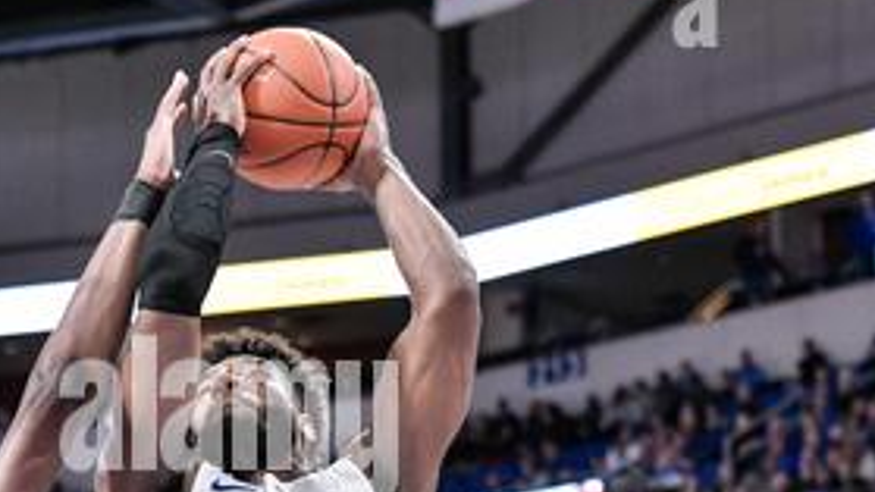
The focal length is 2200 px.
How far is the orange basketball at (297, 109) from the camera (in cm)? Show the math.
Opposite edges: (305, 27), (305, 190)
Physical size ≈ 31.3 cm
Size in pixels = 190 − 27 = 163 px
Distance from the camera = focal length × physical size / size in pixels = 2200 × 31.3 / 163 = 422.5 cm
